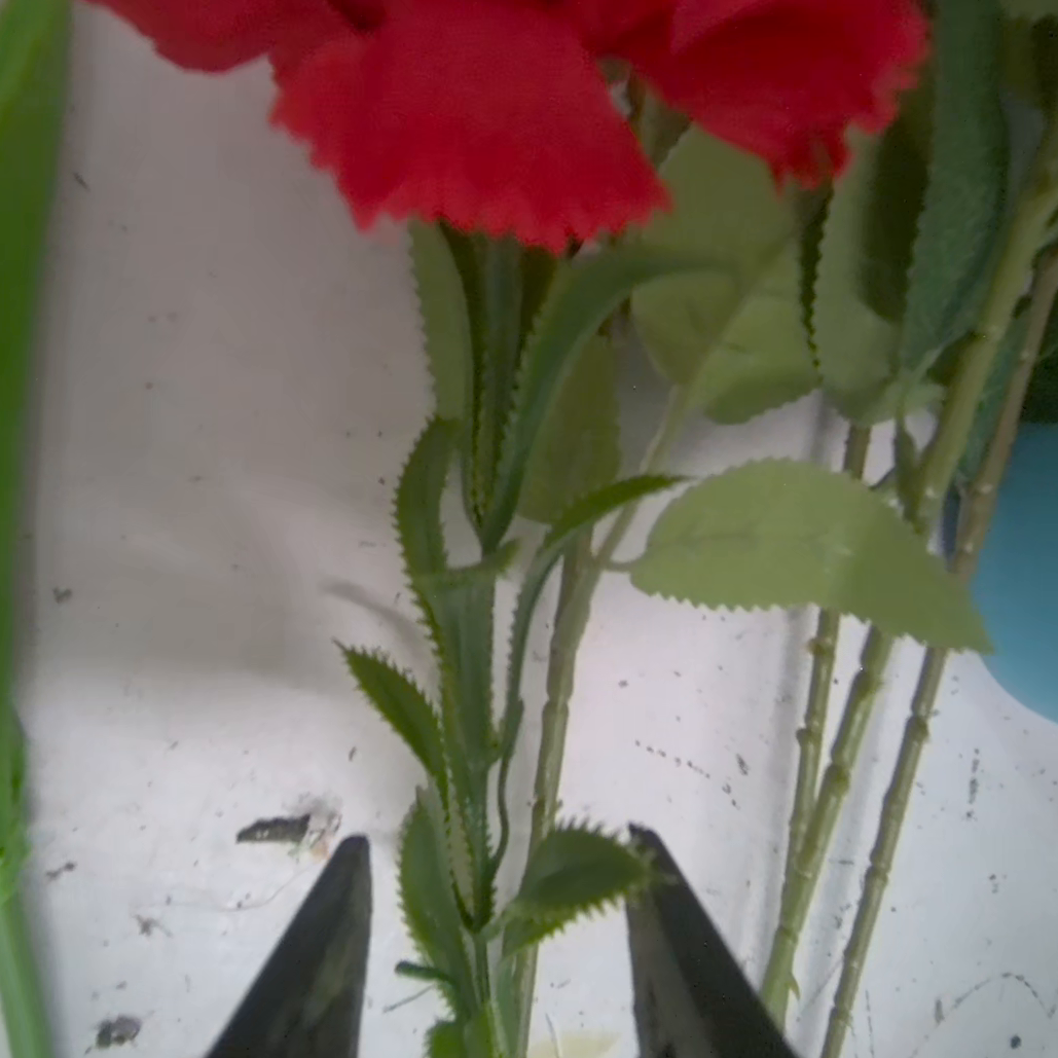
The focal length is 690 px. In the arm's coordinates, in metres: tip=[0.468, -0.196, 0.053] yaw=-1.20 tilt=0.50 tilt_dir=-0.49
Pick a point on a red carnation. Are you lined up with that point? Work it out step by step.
Red carnation: at (435, 133)
Where the gripper would land: (468, 819)
Offset right in the image: about -0.016 m
Offset up in the image: about 0.080 m
Image right, in the arm's axes = (cos(yaw), sin(yaw)) = (cos(-1.20), sin(-1.20)) = (0.362, -0.932)
Image up, in the arm's axes = (-sin(yaw), cos(yaw)) = (0.932, 0.362)
Move = offset right * image right + offset up * image up = -0.016 * (0.362, -0.932) + 0.080 * (0.932, 0.362) = (0.069, 0.044) m
Goal = tip + move = (0.468, -0.196) + (0.069, 0.044) = (0.537, -0.152) m
Distance to move = sqrt(0.069^2 + 0.044^2) = 0.082 m
Lined up (within 0.02 m)? 0.082 >= 0.02, so no
